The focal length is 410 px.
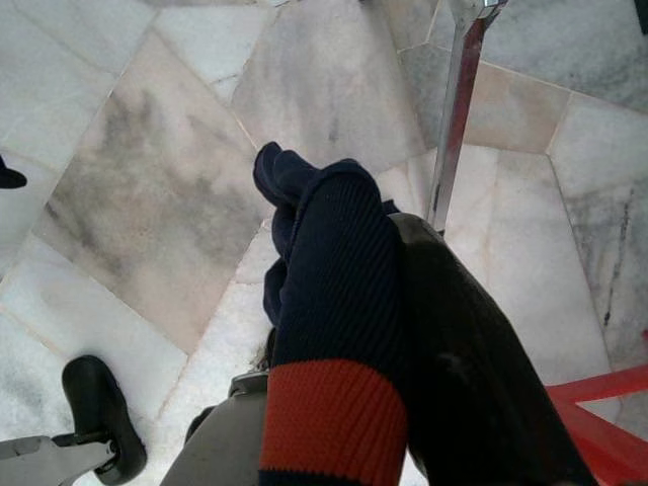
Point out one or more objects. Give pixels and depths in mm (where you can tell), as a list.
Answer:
- pale marble floor (133, 193): 641 mm
- orange band (334, 415)

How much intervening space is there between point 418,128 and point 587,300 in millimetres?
397

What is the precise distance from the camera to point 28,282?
24.65 inches

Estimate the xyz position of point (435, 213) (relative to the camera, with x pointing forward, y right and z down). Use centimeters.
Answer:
(58.6, 15.7, -3.5)

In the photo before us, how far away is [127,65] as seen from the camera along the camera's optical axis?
2.148 feet

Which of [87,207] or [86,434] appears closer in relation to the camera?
[86,434]

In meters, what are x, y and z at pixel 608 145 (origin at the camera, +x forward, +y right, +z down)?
(0.682, 0.473, -0.155)

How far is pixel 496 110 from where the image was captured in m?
0.675

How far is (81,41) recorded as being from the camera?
656 mm

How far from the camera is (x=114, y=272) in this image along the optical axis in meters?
0.631

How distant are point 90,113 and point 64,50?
0.377ft

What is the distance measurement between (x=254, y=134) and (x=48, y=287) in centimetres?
40.0

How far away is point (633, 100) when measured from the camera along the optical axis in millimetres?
687

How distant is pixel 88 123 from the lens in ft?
2.120

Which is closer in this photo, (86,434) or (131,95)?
(86,434)

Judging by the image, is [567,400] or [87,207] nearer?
[567,400]

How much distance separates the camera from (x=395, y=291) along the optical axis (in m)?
0.065

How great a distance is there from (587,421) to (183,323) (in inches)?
21.80
